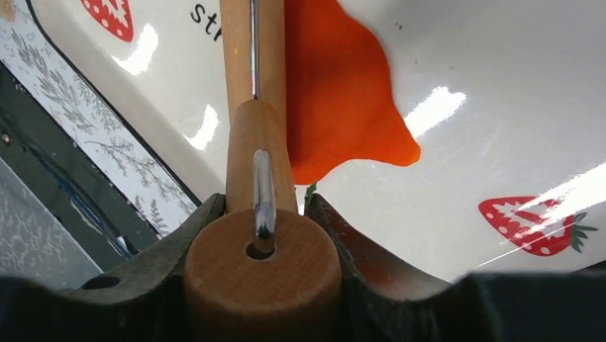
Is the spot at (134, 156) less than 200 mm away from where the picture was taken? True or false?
false

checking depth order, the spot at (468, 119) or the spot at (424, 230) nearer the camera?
The spot at (468, 119).

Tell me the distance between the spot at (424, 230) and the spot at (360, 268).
Straight line: 163 mm.

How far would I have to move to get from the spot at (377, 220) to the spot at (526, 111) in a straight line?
Just about 96 mm.

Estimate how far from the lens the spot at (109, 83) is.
The depth is 297 mm.

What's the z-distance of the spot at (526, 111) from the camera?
Around 187 mm.

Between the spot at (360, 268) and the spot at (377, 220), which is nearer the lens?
The closer one is the spot at (360, 268).

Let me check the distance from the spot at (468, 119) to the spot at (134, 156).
It's about 248 mm.

